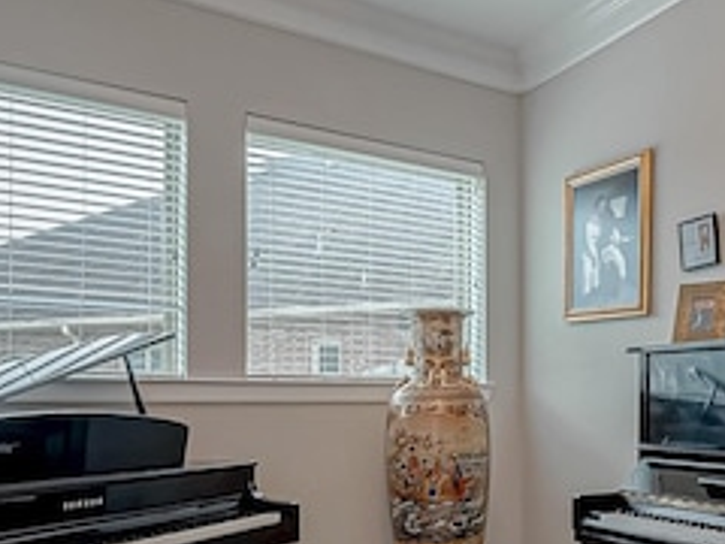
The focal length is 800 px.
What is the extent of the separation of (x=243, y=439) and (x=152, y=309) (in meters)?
0.61

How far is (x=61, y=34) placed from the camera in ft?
11.4

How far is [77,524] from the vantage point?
2304mm

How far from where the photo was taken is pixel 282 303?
3.67 metres

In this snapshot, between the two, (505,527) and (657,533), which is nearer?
(657,533)

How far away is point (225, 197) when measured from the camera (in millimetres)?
3599

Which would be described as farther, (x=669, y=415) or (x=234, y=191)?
(x=234, y=191)

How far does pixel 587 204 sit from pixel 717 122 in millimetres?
777

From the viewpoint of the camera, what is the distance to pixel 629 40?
11.4 feet

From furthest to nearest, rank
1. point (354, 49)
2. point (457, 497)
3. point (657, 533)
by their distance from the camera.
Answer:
1. point (354, 49)
2. point (457, 497)
3. point (657, 533)

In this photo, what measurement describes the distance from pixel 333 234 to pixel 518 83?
1.26m

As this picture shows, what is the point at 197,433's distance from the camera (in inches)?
132

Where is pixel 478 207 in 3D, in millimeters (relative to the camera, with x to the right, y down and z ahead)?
(607, -310, 4083)

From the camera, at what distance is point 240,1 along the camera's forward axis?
3.70 metres

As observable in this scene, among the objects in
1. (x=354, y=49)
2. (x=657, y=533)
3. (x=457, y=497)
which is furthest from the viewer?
(x=354, y=49)

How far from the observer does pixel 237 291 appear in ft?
11.7

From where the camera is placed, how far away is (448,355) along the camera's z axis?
344 centimetres

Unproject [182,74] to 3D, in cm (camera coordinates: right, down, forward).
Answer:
(-64, -74, 361)

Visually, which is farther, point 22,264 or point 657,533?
point 22,264

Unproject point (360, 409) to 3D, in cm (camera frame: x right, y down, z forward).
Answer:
(2, 63, 367)

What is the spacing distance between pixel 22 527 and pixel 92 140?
1.69 meters

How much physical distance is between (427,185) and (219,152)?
0.97 m

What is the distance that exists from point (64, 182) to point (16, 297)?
0.46 metres
